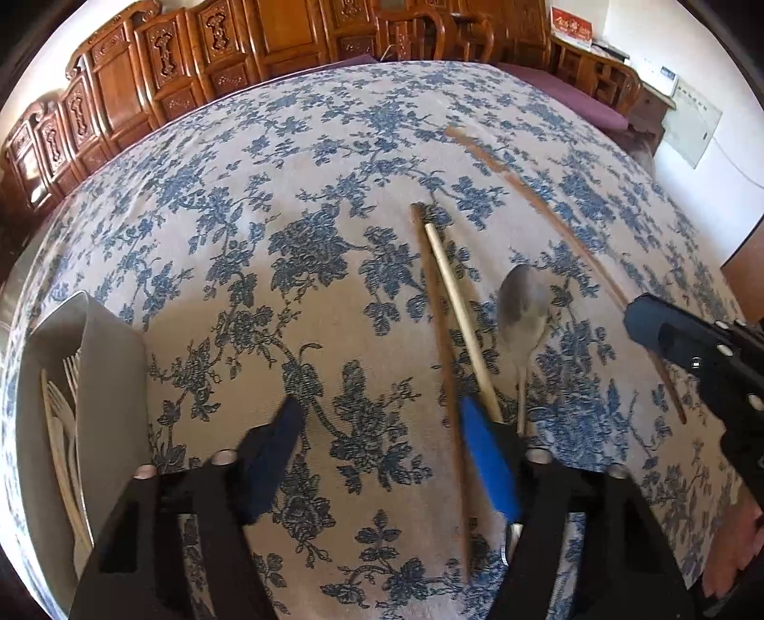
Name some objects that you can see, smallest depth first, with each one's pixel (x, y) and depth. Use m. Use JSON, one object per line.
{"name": "light wooden chopstick", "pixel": [488, 395], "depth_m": 0.122}
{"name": "metal spoon", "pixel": [524, 301], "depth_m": 0.145}
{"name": "brown wooden chopstick", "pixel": [434, 286], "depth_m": 0.152}

